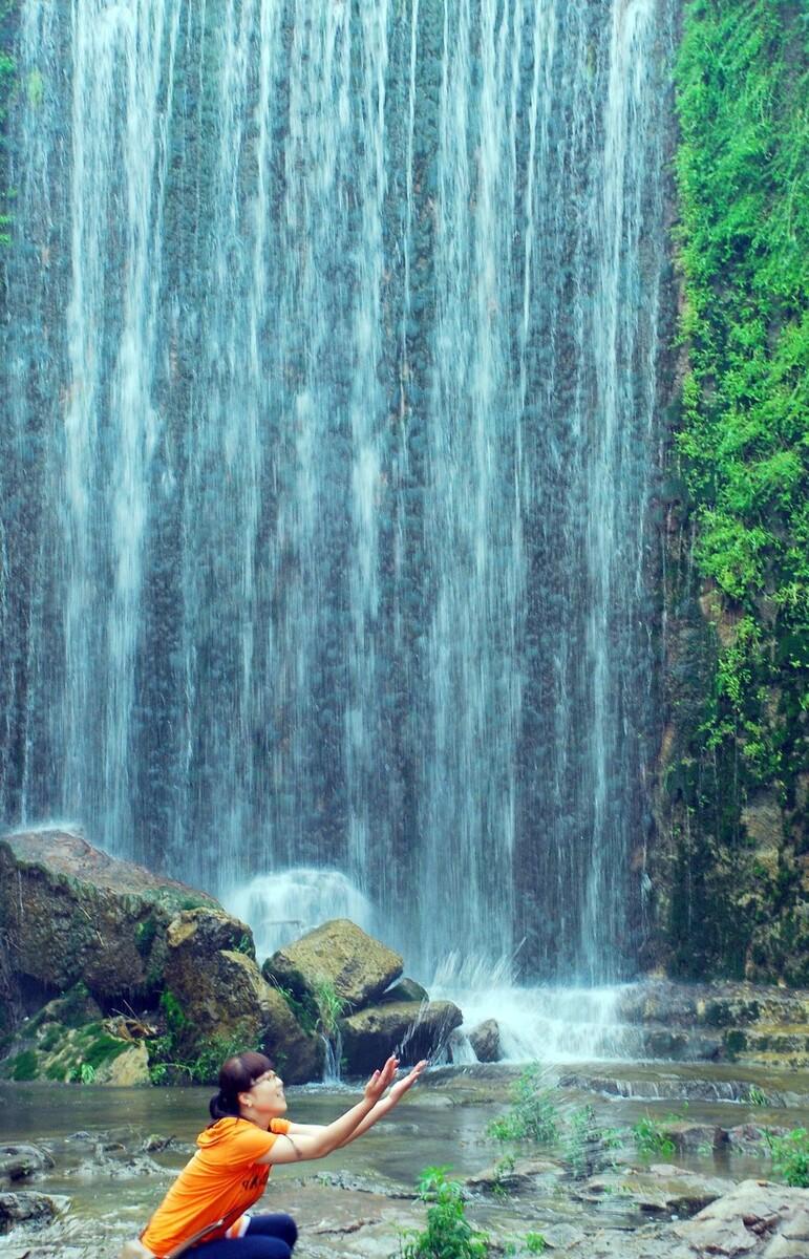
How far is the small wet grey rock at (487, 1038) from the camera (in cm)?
1130.5
